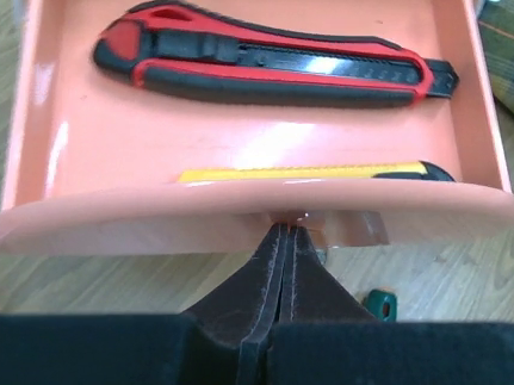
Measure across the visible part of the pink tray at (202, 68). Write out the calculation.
Physical size ≈ 18.3 cm
Endpoints: (20, 73), (482, 61)
Size in pixels = √((482 - 20)² + (73 - 61)²) = 462 px
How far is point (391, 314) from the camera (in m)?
0.34
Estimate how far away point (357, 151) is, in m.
0.20
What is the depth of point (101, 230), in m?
0.14
